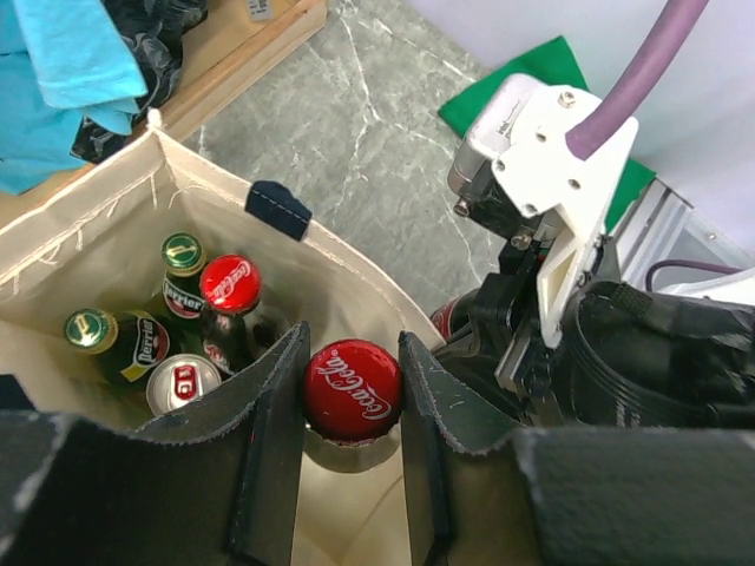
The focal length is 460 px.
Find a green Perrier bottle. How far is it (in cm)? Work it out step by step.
Pixel: (126, 342)
Endpoints: (97, 361), (144, 312)
Size in the image = √((144 − 97)² + (361 − 312)²) = 68 px
Real size ≈ 4.7 cm
Depth = focal length × real size ÷ size in the image = 460 × 4.7 ÷ 68 = 31.8 cm
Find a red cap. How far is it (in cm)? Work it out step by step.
Pixel: (352, 382)
Endpoints: (353, 340), (353, 441)
Size in the image = 441 − 340 = 101 px
Real size ≈ 2.6 cm
Depth = focal length × real size ÷ size in the image = 460 × 2.6 ÷ 101 = 11.8 cm
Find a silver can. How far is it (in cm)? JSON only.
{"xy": [184, 377], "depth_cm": 33.5}
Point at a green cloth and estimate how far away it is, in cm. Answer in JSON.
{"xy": [551, 64], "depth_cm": 59.9}
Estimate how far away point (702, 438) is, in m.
0.033
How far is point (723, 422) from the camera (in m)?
0.141
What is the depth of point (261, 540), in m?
0.080
